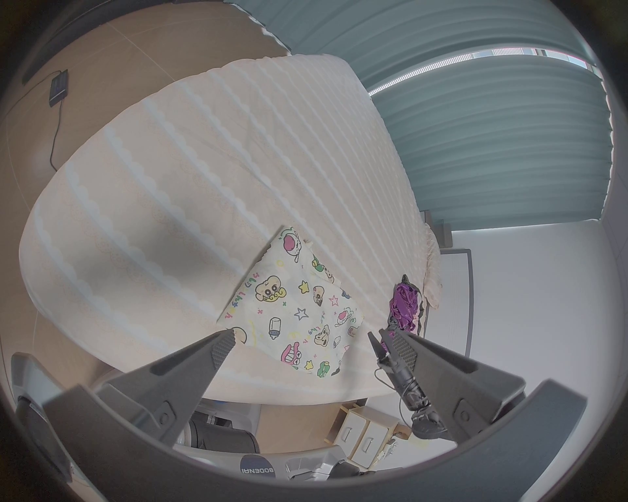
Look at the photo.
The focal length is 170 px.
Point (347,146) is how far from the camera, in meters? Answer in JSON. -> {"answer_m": 0.523}
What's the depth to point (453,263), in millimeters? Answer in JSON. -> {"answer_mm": 1487}
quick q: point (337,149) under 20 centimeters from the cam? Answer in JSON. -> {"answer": false}
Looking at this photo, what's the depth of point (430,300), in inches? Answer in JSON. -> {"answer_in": 52.1}
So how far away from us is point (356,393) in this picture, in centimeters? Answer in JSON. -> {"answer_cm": 48.9}
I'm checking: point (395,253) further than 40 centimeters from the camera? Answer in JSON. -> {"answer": true}
